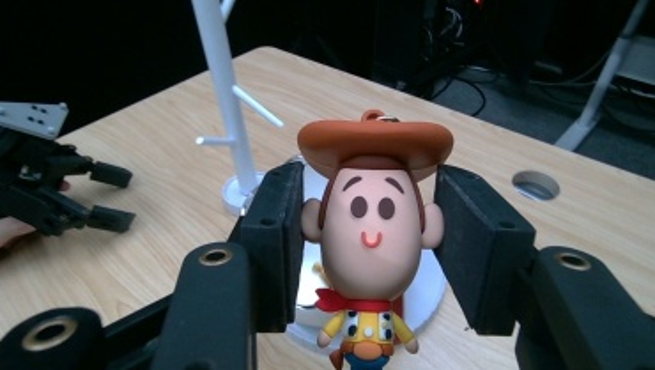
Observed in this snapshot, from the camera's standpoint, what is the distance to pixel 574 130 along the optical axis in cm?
146.7

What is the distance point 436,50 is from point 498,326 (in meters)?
1.82

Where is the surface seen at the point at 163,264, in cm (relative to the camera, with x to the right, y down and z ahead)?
(-15.7, 7.6, 37.3)

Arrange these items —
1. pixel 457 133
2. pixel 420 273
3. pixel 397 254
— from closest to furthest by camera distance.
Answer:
pixel 397 254 < pixel 420 273 < pixel 457 133

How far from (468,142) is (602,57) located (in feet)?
5.56

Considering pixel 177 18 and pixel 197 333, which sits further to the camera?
pixel 177 18

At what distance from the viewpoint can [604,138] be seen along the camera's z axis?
150.1cm

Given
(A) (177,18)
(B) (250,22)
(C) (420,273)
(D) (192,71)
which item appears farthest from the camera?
(B) (250,22)

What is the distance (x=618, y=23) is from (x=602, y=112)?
0.38 meters

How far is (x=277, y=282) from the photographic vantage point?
0.08 metres

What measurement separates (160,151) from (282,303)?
1.582 ft

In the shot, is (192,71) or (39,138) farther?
(192,71)

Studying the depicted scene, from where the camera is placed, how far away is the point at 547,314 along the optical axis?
61mm

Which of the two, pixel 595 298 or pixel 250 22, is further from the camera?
pixel 250 22

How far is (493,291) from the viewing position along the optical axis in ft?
0.25

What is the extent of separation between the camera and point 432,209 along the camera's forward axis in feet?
0.33

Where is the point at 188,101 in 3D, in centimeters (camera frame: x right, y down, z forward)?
(-21.4, -12.8, 59.7)

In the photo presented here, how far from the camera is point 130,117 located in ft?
1.88

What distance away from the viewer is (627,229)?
0.37 meters

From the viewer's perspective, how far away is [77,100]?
3.226ft

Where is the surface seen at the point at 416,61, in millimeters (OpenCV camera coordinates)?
(375, -518, 1593)

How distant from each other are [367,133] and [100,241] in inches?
15.73

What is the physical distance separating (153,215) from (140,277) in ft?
0.27
